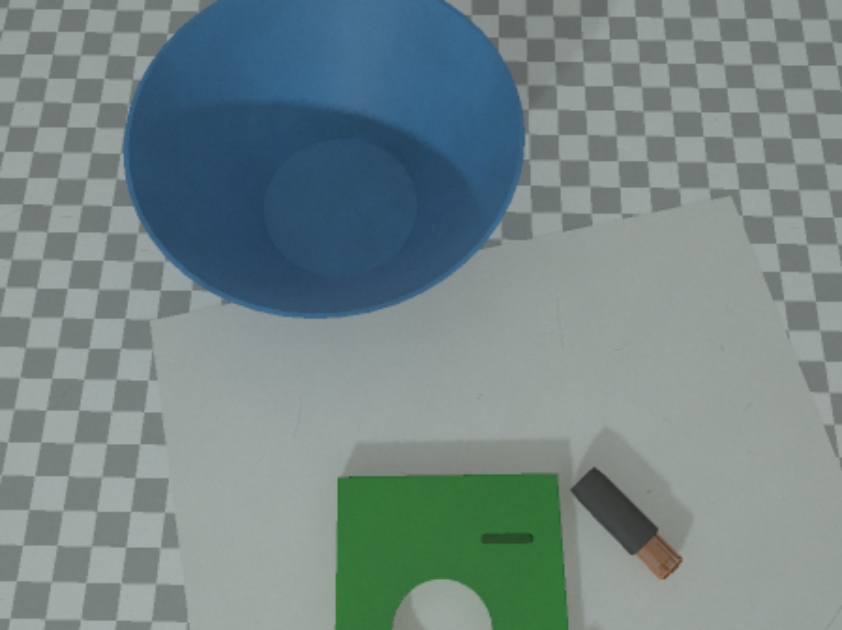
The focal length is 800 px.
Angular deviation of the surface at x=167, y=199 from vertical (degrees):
33°
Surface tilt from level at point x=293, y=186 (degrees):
0°
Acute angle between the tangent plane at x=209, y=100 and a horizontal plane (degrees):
57°
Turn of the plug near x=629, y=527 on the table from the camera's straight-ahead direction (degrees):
42°
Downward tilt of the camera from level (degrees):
70°
